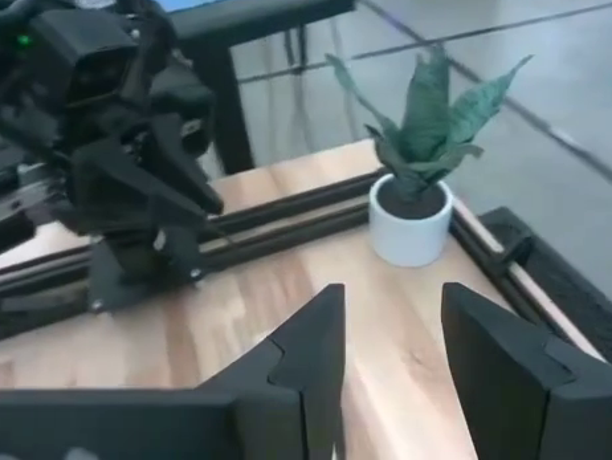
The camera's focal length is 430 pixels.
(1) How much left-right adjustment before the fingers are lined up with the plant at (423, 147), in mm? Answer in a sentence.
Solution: The lateral shift required before the jaws line up with the plant at (423, 147) is 59 mm right.
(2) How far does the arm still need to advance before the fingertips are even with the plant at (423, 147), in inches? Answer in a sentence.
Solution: Looking down the gripper's axis, the fingertips are behind the plant at (423, 147) by 13.1 in.
